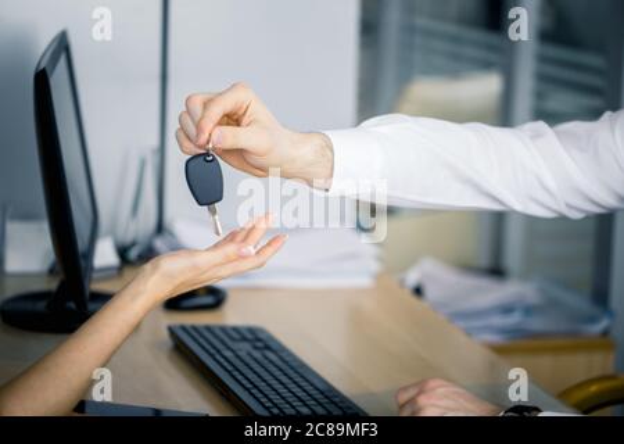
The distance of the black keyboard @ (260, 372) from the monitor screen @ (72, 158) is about 35 centimeters.
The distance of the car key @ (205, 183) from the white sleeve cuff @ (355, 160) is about 21 centimeters.
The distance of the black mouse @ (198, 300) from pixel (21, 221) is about 25 centimeters.
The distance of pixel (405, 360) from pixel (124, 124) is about 47 centimeters.
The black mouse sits 207 centimeters from the camera.
